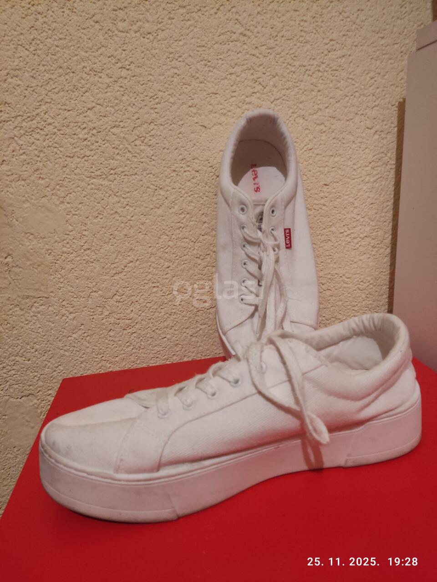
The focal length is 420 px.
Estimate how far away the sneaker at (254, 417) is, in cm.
31.1
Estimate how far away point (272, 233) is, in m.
0.392
